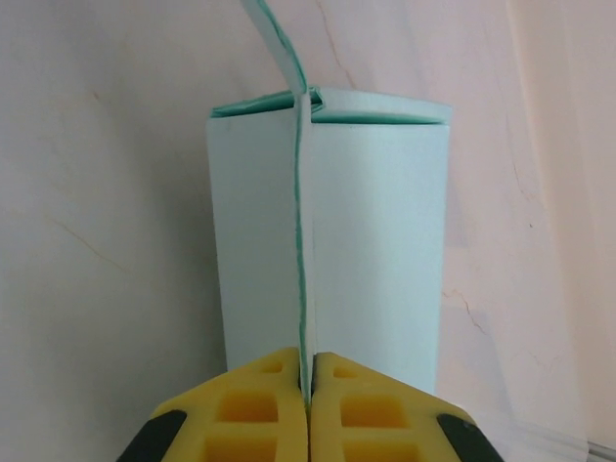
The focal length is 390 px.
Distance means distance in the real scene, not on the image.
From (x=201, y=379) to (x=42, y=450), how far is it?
0.179 ft

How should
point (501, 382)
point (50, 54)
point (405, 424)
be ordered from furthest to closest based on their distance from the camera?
1. point (501, 382)
2. point (50, 54)
3. point (405, 424)

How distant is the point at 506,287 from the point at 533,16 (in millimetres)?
290

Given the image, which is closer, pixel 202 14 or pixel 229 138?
pixel 229 138

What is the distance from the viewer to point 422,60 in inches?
10.85

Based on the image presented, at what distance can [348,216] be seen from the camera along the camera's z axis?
0.390ft

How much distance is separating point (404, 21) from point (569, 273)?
1.440 ft

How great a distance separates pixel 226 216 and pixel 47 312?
0.066 m

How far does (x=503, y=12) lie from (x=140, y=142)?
400 millimetres

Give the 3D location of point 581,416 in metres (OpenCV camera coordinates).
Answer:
(0.409, 0.278, 0.572)

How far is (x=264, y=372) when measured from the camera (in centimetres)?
7.8

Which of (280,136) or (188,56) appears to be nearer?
(280,136)

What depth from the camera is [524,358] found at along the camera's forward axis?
413 millimetres

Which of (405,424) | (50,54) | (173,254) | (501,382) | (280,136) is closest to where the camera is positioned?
(405,424)

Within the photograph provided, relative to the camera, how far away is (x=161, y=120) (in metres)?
0.145

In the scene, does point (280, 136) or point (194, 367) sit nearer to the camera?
point (280, 136)

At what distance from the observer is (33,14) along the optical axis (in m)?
0.117

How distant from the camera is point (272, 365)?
81mm

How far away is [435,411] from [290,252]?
54mm

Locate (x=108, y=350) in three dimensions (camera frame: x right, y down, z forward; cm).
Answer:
(-6.9, 4.1, 13.0)

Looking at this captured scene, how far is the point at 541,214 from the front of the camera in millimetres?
454

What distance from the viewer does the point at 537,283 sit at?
44.3cm

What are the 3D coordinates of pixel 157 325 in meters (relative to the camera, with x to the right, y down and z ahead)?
(-0.056, 0.035, 0.142)
